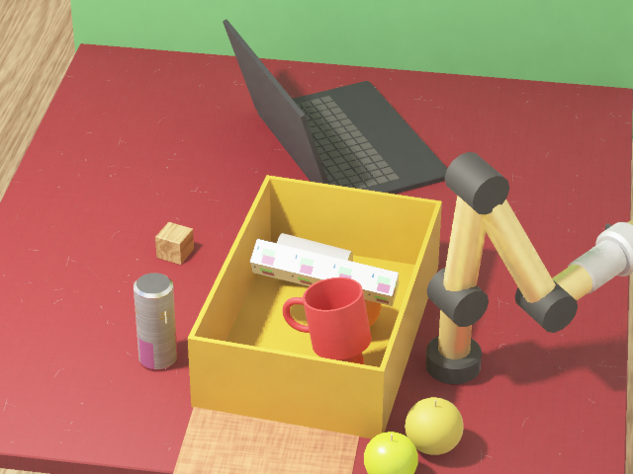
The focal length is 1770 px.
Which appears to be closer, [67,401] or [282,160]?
[67,401]

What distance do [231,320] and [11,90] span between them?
2.235 meters

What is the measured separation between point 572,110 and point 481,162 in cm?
74.7

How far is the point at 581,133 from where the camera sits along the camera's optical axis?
9.480 feet

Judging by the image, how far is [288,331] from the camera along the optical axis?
2484mm

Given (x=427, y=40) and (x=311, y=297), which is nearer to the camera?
(x=311, y=297)

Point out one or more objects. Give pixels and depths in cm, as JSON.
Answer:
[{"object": "cube", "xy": [174, 243], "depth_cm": 258.9}, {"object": "mug", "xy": [333, 318], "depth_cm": 230.1}]

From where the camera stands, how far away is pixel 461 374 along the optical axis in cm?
238.5

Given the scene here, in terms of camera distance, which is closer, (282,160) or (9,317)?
(9,317)

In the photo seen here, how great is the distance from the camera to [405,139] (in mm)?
2853

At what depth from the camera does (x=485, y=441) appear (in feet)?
7.581

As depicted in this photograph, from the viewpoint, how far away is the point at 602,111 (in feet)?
9.658

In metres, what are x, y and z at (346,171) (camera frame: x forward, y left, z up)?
(2.780, -0.047, 0.103)

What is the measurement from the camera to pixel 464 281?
90.98 inches

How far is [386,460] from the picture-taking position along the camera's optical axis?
7.242 ft

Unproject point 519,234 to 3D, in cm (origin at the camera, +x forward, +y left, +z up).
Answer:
(227.4, -26.1, 0.3)

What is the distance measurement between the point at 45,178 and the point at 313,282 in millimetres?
579

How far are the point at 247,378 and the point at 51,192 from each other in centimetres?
60.9
